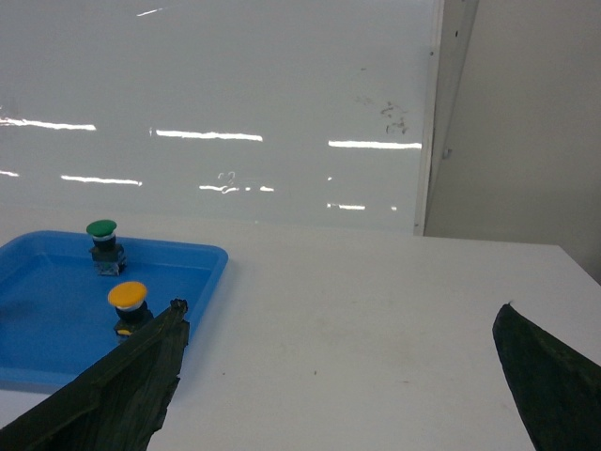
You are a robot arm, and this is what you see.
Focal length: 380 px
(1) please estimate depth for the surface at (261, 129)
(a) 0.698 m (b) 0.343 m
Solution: a
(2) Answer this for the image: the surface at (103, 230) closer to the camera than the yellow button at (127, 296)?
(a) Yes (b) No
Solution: b
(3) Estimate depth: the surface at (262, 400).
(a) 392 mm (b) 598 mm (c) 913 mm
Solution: a
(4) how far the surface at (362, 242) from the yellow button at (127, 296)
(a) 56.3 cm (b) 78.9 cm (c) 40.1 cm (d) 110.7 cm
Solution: c
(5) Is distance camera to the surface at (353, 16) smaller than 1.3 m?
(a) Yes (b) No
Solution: a
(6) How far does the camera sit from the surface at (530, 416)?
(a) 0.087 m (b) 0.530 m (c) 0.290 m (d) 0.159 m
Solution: a
